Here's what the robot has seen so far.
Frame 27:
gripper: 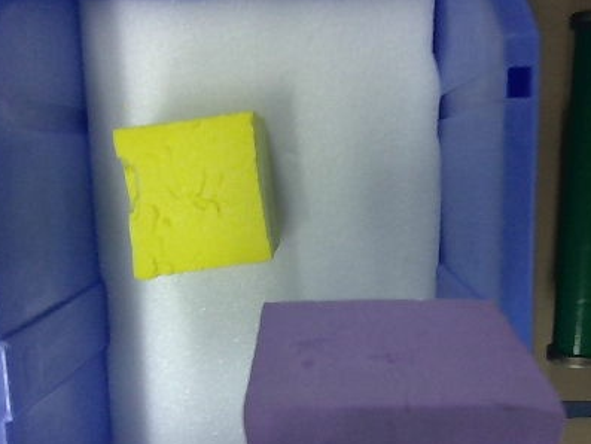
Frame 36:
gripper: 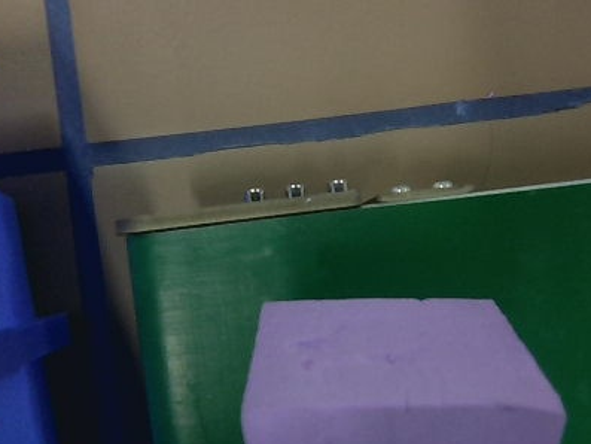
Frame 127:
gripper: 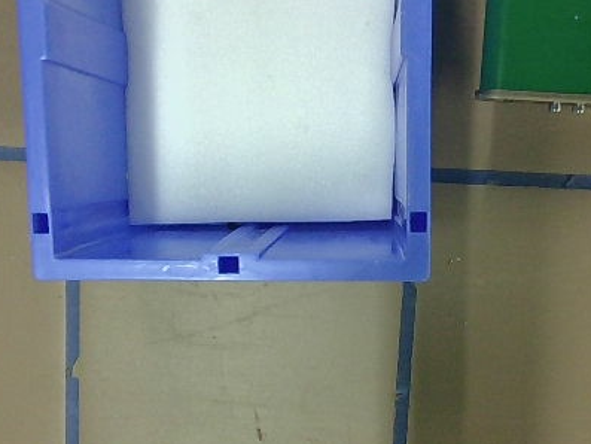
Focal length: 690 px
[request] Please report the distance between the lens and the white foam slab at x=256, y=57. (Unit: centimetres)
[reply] 44.6 centimetres
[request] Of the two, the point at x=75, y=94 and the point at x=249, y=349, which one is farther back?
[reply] the point at x=249, y=349
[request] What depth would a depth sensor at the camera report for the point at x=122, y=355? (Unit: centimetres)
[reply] 51.5 centimetres
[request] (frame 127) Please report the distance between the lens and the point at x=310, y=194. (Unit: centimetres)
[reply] 45.1 centimetres
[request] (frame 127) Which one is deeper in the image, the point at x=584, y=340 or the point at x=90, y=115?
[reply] the point at x=584, y=340
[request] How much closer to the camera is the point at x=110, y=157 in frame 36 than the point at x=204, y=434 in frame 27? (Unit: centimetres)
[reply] 7.3 centimetres
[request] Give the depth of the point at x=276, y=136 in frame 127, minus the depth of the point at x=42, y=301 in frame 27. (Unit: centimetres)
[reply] 15.8 centimetres
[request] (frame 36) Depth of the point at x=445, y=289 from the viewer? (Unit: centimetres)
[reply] 22.6 centimetres
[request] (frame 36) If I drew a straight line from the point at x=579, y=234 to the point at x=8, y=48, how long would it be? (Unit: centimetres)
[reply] 23.2 centimetres
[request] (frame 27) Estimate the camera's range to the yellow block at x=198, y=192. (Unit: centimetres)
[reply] 29.3 centimetres
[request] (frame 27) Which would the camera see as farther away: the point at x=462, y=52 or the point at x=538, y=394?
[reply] the point at x=462, y=52
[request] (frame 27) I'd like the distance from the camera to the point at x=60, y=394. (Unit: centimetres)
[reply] 30.3 centimetres
